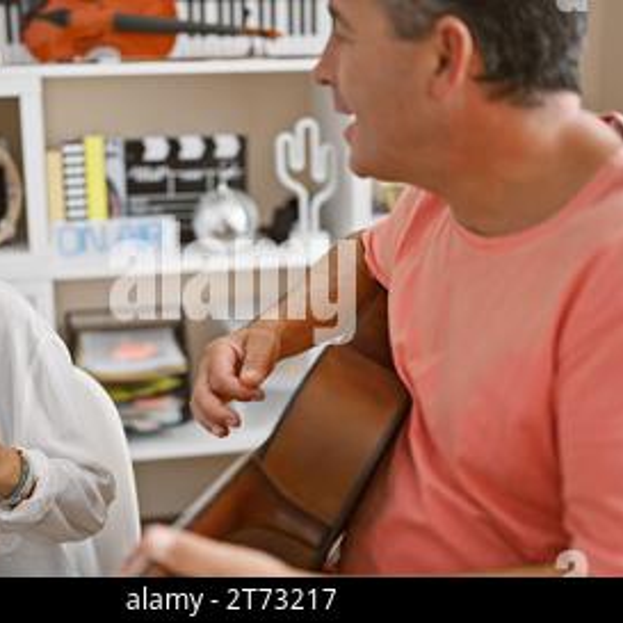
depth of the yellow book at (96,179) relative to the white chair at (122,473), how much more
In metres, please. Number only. 1.31
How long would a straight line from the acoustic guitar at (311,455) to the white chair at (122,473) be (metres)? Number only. 0.47
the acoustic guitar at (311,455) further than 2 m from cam Yes
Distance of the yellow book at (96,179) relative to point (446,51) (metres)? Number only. 2.06
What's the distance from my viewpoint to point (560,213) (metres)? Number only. 2.17
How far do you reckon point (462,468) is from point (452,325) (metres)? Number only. 0.20
